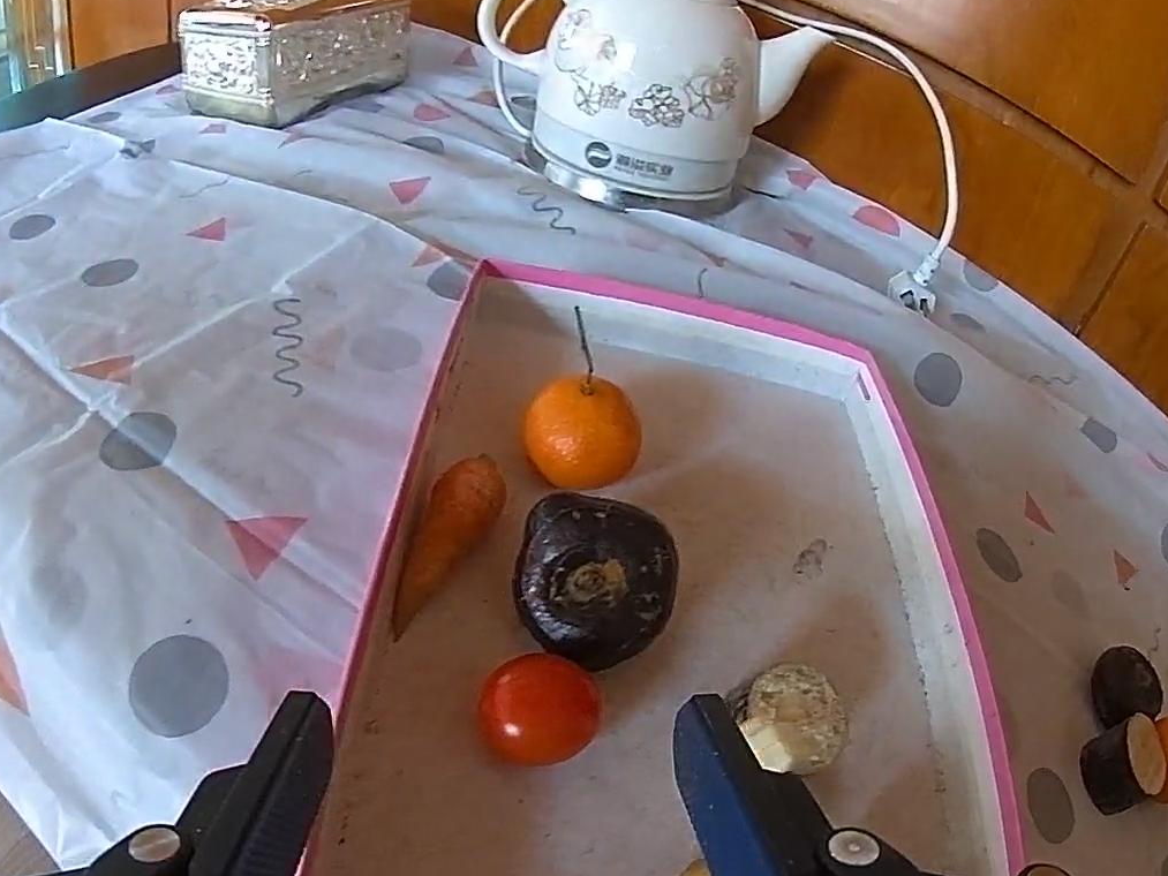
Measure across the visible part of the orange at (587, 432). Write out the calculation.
Real size ≈ 3.9 cm
Edges: (522, 432), (640, 432)
Size in pixels = 640 - 522 = 118 px
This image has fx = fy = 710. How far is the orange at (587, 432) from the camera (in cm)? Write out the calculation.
Depth = focal length * real size / size in pixels = 710 * 3.9 / 118 = 23.5 cm
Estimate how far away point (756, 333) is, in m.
0.299
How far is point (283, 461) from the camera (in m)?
0.240
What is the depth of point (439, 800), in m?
0.171
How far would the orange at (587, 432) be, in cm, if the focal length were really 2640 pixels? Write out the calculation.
Depth = focal length * real size / size in pixels = 2640 * 3.9 / 118 = 87.3 cm
